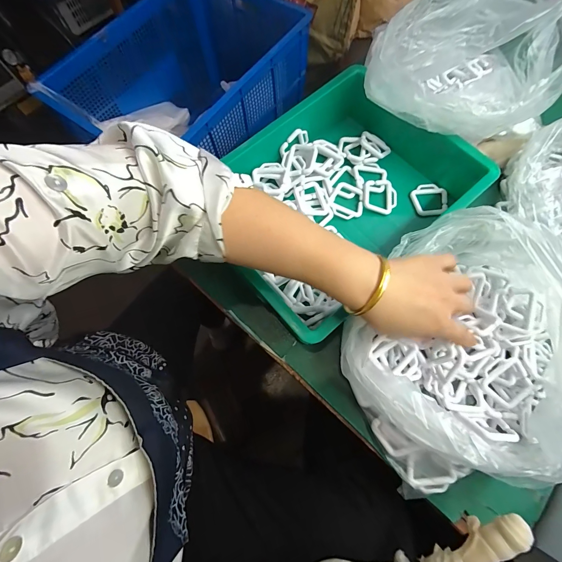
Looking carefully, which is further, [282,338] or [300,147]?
[300,147]

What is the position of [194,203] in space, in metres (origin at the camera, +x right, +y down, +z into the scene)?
(-0.069, -0.062, 0.240)

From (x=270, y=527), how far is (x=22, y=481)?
0.31m

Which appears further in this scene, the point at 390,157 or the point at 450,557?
the point at 390,157

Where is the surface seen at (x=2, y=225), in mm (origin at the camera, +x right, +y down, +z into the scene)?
(-154, -31, 166)

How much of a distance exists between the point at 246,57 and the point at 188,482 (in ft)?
4.99

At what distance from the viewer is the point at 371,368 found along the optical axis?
0.34 meters

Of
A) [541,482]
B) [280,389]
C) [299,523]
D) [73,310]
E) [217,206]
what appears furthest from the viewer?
[280,389]

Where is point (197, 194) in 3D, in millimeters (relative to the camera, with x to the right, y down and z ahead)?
(-67, -70, 241)

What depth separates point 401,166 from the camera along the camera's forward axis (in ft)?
1.58

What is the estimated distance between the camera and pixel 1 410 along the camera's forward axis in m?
0.18

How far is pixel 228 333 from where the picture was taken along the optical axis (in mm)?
1092

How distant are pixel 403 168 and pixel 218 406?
99.2cm

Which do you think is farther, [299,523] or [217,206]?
[299,523]

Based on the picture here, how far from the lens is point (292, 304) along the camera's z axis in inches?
15.13

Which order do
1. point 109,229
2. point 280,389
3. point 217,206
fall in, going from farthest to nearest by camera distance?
point 280,389
point 217,206
point 109,229

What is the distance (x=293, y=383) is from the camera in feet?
3.67

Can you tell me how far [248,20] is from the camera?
1214 mm

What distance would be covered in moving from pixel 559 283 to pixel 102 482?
42.2cm

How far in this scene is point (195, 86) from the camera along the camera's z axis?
1335 millimetres

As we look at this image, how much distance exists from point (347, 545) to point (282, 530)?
3.25 inches

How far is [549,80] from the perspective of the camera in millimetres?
391

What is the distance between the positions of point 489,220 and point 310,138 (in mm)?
295
